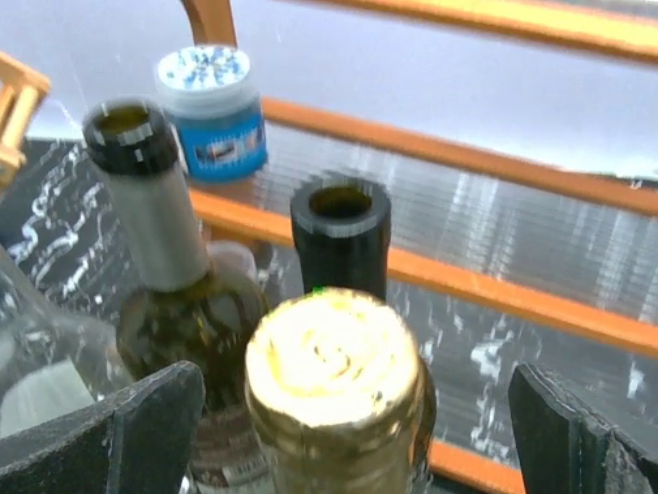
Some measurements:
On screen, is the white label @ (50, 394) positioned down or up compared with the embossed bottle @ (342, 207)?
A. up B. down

B

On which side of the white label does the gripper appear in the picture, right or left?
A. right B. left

A

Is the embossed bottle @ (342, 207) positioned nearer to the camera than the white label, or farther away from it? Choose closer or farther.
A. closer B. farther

A

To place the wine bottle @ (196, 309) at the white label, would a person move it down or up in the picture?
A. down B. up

A

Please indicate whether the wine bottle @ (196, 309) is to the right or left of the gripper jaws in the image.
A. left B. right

A

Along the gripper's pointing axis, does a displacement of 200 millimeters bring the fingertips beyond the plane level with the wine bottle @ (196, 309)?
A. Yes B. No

A

